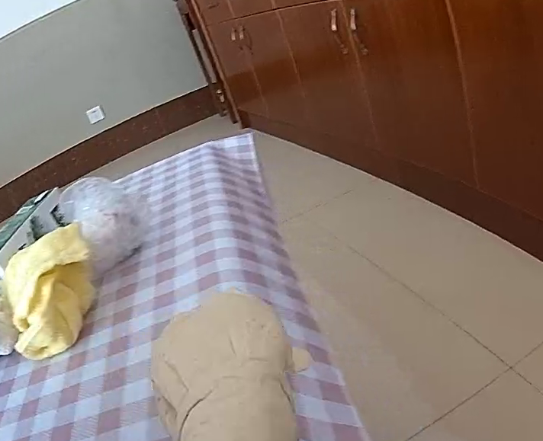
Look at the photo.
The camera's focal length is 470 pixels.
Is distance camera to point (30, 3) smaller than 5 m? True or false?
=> True
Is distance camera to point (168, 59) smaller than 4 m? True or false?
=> True
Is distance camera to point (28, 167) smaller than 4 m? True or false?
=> True
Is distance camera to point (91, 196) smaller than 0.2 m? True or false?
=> False
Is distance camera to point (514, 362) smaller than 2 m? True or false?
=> True
